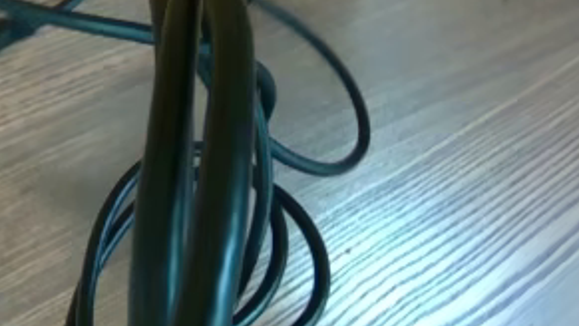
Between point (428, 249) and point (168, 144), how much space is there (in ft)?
1.214

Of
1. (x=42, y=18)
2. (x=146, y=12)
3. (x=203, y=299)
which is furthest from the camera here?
(x=146, y=12)

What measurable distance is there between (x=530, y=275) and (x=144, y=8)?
347mm

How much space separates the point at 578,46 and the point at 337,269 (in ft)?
0.870

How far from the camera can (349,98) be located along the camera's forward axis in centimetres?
38.3

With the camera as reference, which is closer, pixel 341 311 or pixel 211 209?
pixel 211 209

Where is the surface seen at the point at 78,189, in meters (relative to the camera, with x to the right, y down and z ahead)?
(-0.097, 0.013, 0.287)

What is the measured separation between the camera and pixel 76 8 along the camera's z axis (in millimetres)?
279

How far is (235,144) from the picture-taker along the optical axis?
0.076 m

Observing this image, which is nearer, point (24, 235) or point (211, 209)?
point (211, 209)

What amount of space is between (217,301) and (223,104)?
23 millimetres

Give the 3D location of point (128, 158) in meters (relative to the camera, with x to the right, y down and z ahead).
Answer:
(-0.077, -0.002, 0.301)

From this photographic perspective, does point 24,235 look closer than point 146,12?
Yes

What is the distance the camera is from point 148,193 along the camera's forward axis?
81mm

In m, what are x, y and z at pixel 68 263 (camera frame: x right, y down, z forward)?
(-0.102, 0.047, 0.287)

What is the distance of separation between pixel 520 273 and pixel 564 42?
0.552 ft

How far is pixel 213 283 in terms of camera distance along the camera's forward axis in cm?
6.9

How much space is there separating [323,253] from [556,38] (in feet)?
0.846

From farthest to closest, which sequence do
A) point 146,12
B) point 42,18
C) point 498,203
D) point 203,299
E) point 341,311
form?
point 498,203, point 341,311, point 146,12, point 42,18, point 203,299

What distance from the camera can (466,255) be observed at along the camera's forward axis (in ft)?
1.500

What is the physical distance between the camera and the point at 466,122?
0.446 m

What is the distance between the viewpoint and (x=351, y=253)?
0.394 metres

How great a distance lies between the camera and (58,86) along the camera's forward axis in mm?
277
